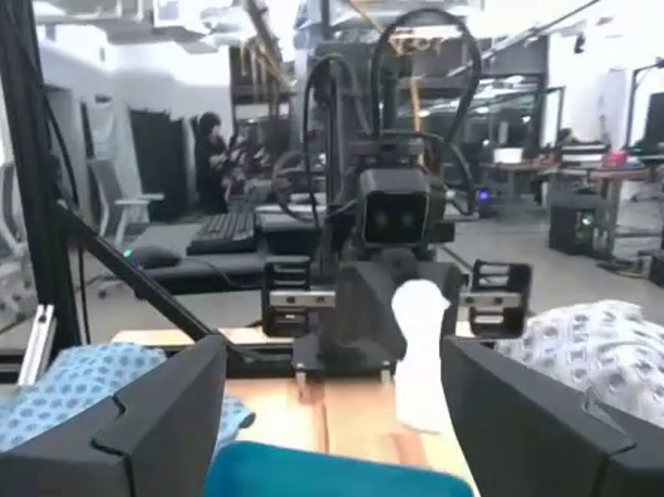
how much left or right till im lined up with the light-blue patterned cloth at pixel (x=90, y=371)
[centimetres] No need to be exact. Answer in JSON. Use signs: + is right.
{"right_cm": -20}
Say the depth of the light-blue patterned cloth at pixel (x=90, y=371). [centimetres] No need to be exact. Answer in JSON.
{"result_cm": 44}
